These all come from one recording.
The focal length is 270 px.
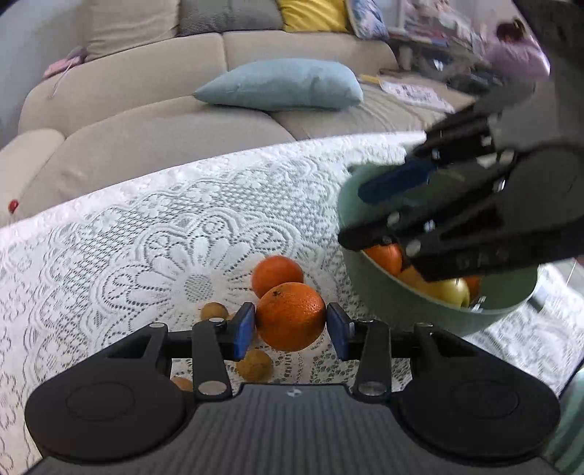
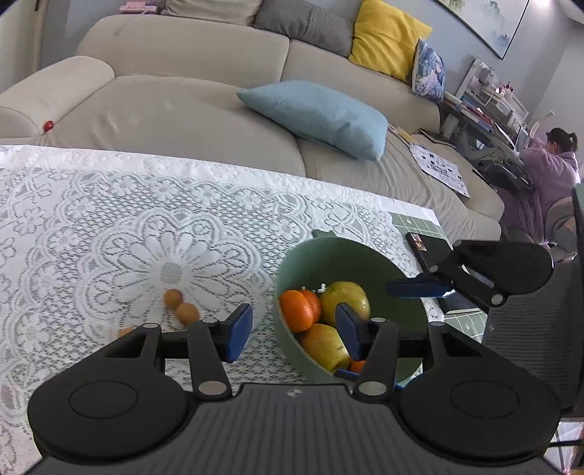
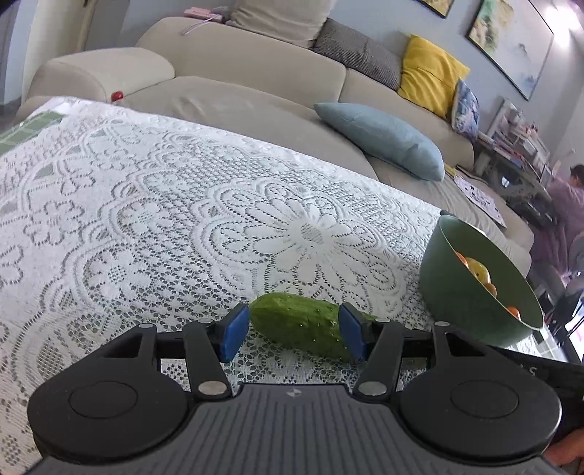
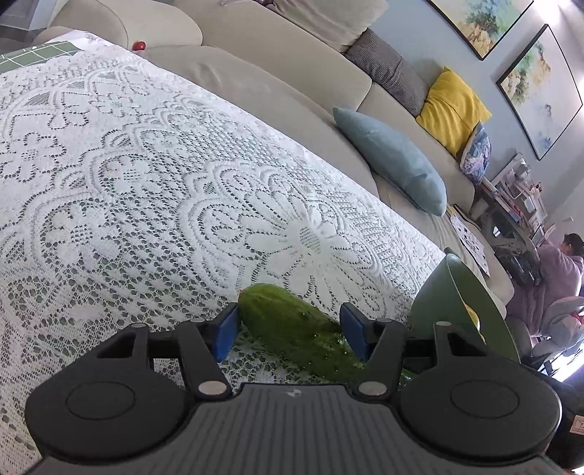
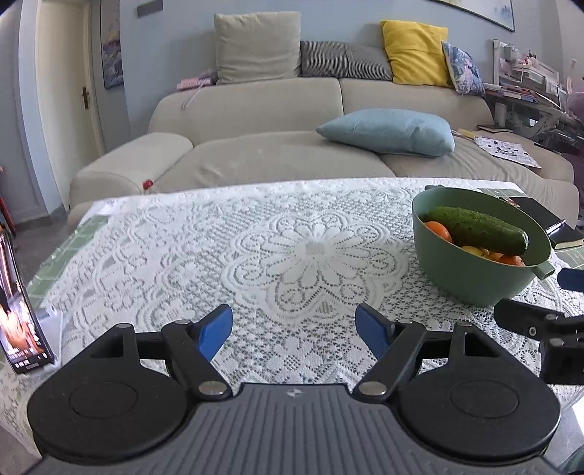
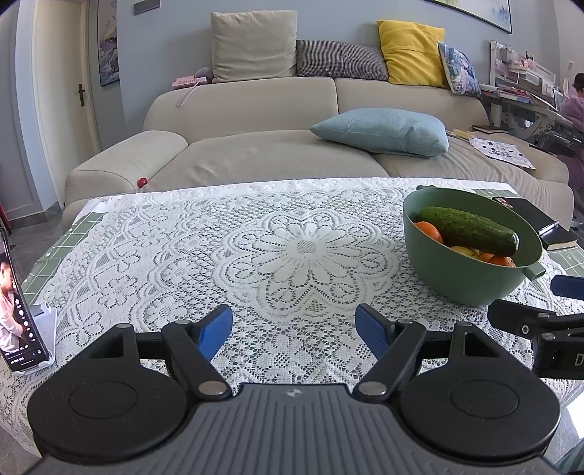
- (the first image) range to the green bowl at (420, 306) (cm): 15.2
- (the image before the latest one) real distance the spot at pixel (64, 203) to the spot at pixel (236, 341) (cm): 248.5
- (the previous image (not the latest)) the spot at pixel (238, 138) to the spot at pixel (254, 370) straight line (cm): 99.5
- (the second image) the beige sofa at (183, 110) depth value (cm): 64.0
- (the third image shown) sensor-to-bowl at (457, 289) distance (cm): 22.7
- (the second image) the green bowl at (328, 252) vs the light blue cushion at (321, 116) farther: light blue cushion
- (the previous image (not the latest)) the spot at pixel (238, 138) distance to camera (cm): 104.0
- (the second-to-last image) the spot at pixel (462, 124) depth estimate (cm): 123.1
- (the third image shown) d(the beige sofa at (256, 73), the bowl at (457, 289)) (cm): 115.9
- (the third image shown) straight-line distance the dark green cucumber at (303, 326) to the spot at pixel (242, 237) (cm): 13.2
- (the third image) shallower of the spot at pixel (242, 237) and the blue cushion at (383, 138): spot at pixel (242, 237)
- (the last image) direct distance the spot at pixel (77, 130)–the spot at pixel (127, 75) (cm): 136.1
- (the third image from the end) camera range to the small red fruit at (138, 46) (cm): 44.3
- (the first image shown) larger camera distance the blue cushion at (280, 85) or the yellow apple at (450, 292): blue cushion
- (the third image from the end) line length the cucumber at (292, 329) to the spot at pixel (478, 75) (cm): 180.4
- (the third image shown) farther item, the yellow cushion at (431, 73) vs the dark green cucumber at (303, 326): yellow cushion
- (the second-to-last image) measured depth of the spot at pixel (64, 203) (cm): 172.9
